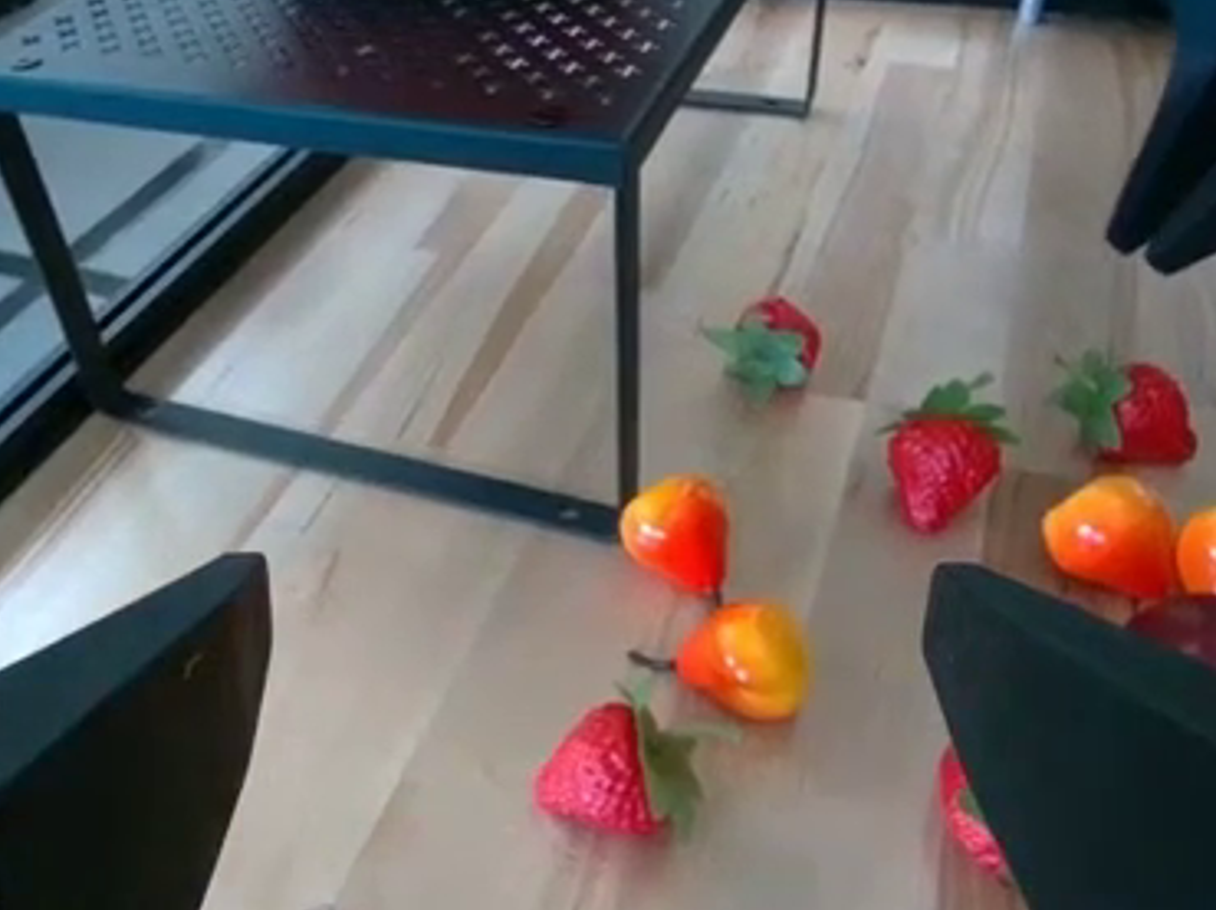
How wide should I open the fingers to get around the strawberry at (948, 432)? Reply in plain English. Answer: The strawberry at (948, 432): about 1.5in.
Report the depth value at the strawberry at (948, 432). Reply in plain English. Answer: The strawberry at (948, 432) sits about 12.8in away.
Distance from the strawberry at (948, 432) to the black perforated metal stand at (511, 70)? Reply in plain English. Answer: My estimate is 6.7in.
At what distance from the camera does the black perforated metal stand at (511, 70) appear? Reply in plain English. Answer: 11.3in, roughly.
